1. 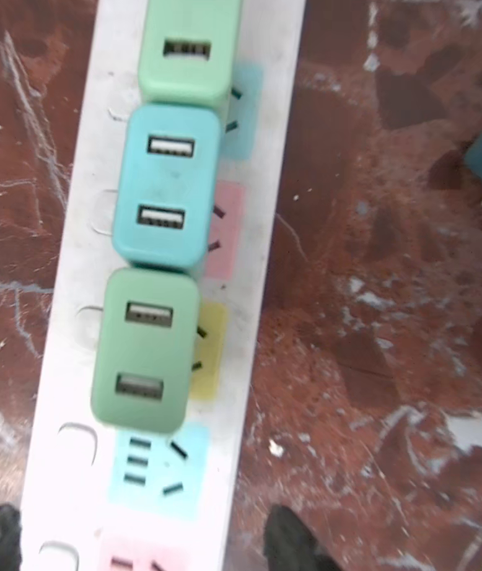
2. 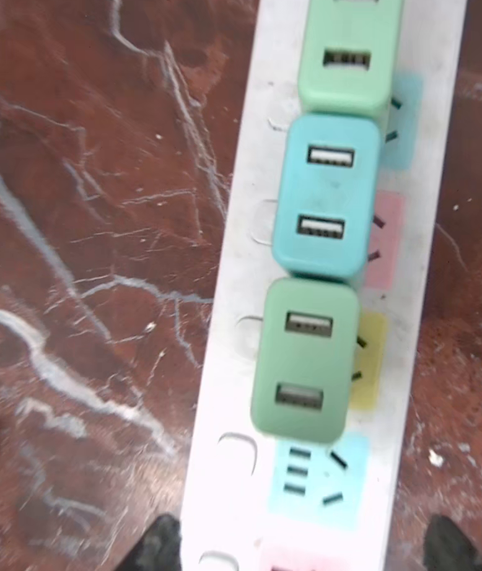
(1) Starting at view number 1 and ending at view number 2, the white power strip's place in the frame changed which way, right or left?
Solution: right
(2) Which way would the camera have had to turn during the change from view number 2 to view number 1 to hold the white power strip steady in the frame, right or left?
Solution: left
